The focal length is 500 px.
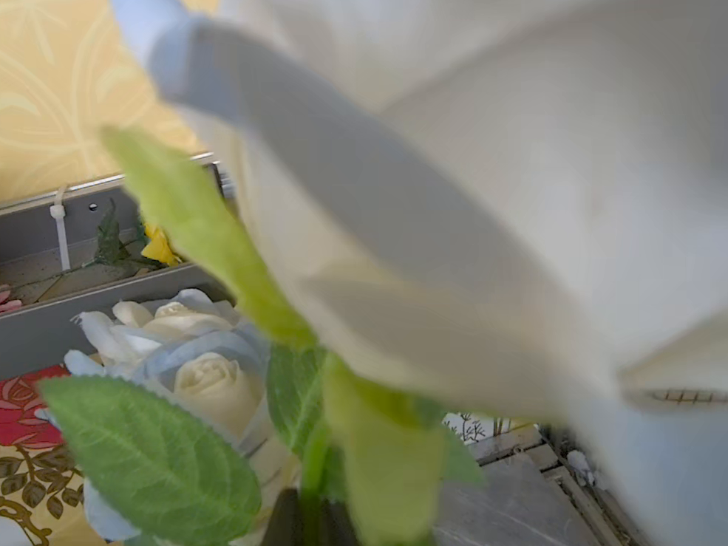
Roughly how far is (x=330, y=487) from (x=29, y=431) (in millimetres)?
474

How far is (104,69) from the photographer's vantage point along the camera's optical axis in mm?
324

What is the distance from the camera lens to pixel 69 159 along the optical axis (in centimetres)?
34.4

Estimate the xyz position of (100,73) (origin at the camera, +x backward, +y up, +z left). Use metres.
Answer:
(-0.325, 0.133, 0.188)

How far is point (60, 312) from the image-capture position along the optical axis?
0.233 meters

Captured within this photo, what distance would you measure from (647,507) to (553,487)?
61.0 cm

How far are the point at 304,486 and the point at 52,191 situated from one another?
0.355 m

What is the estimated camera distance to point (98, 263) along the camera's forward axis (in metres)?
0.326

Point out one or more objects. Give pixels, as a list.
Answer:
- held pale-blue rose [573,182]

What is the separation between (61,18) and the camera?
30.1cm

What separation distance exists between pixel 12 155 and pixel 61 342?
0.579 ft

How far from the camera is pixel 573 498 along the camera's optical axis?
0.610 metres

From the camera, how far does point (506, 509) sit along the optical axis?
595 mm

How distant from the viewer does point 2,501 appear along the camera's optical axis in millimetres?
466

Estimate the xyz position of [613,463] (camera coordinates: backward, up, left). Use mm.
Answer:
(-65, -20, -29)
